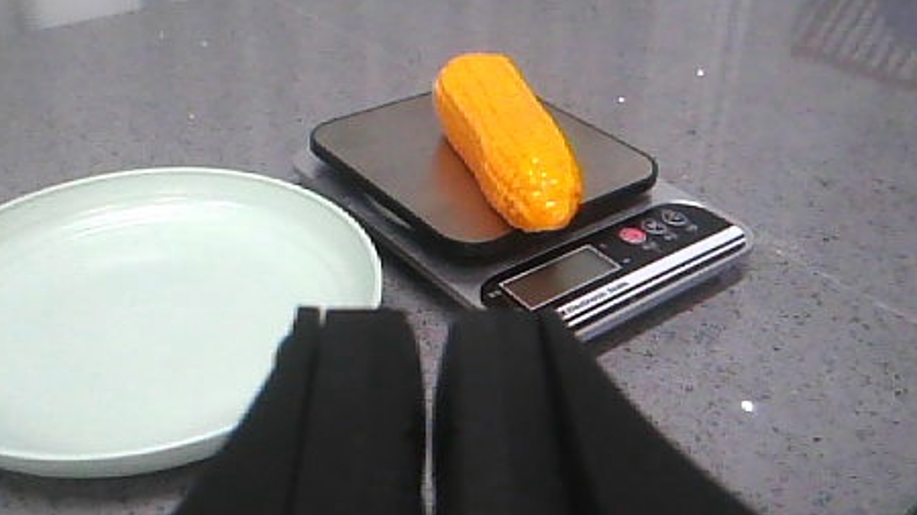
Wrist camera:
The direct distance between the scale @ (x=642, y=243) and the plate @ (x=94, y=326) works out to 24.4 cm.
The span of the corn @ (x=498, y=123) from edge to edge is 4.4 cm.
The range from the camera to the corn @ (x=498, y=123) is 46.0 cm.
